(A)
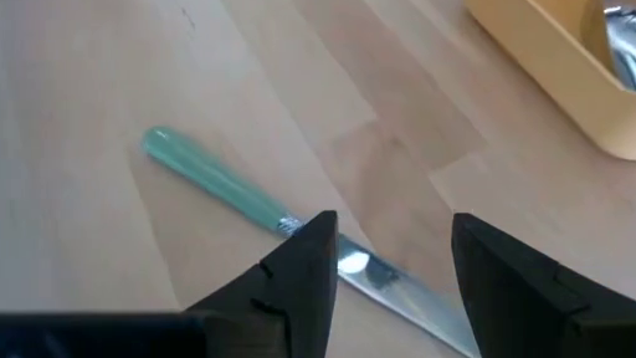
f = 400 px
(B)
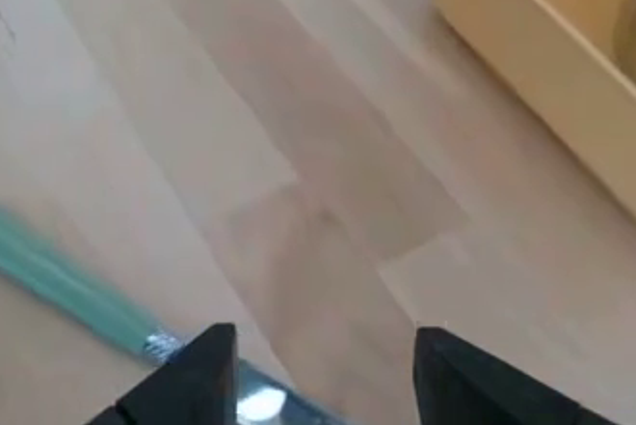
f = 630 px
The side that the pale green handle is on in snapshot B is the left.
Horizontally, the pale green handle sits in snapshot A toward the left.
